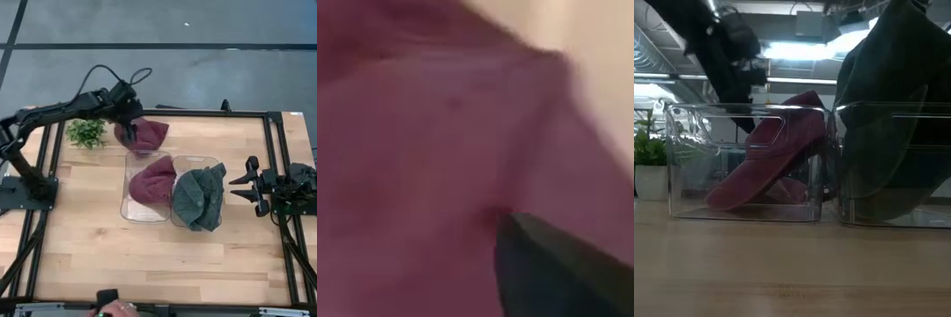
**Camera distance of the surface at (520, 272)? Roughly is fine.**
approx. 4 in

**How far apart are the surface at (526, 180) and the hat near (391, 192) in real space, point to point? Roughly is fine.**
approx. 2 in

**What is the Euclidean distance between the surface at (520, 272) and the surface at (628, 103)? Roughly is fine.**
approx. 7 in

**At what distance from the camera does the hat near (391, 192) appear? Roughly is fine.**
approx. 10 in

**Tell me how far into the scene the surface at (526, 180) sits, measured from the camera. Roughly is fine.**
approx. 10 in

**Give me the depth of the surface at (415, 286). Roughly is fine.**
approx. 10 in

